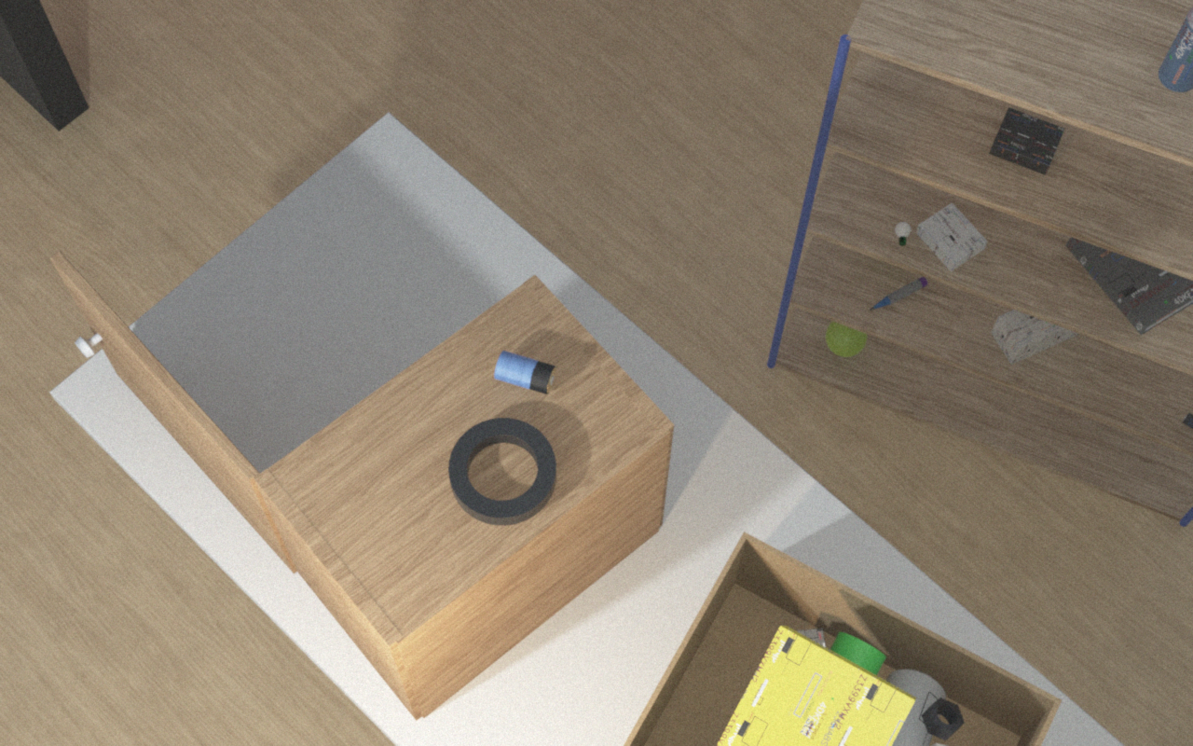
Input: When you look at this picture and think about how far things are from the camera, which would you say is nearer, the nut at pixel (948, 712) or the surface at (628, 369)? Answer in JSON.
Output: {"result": "nut at pixel (948, 712)"}
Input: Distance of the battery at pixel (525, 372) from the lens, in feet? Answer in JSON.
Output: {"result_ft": 6.2}
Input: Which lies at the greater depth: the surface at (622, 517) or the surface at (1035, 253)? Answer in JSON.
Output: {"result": "surface at (1035, 253)"}
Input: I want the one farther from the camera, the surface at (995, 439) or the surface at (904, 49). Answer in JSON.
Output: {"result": "surface at (995, 439)"}
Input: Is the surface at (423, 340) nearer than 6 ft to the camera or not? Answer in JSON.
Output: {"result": false}
